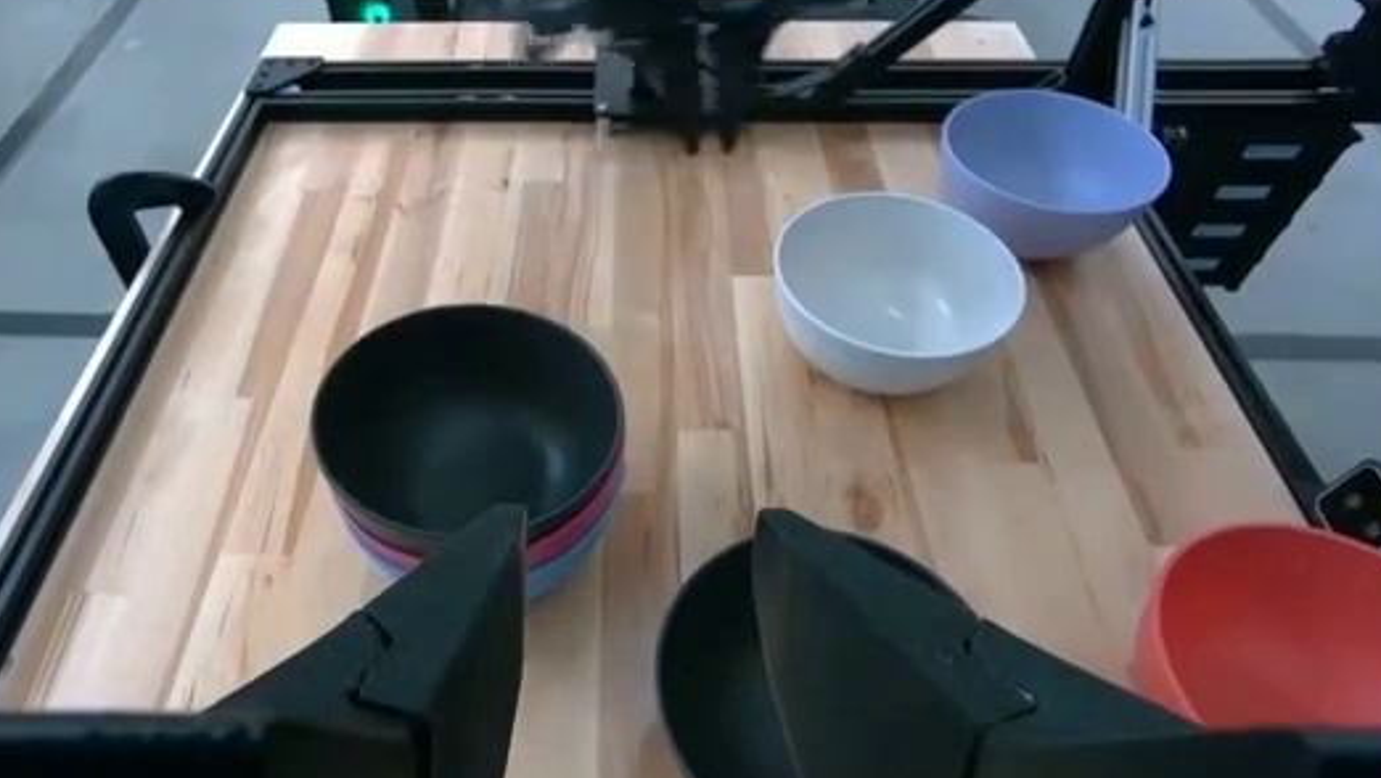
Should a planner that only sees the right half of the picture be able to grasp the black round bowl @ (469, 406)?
no
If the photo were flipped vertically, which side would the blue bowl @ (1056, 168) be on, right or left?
right
